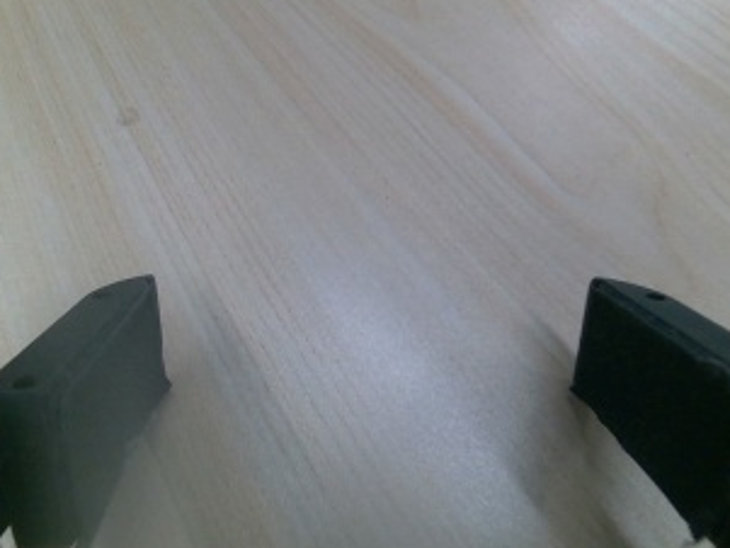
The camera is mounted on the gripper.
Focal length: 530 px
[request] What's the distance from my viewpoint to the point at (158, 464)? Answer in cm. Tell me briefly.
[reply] Somewhere near 9.2 cm.
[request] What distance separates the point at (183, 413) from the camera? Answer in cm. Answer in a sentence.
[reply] Its depth is about 9.7 cm.
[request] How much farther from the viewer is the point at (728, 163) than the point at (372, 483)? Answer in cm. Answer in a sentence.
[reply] My estimate is 4.3 cm.
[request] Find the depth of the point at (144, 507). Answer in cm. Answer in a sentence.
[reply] The depth is 8.8 cm.
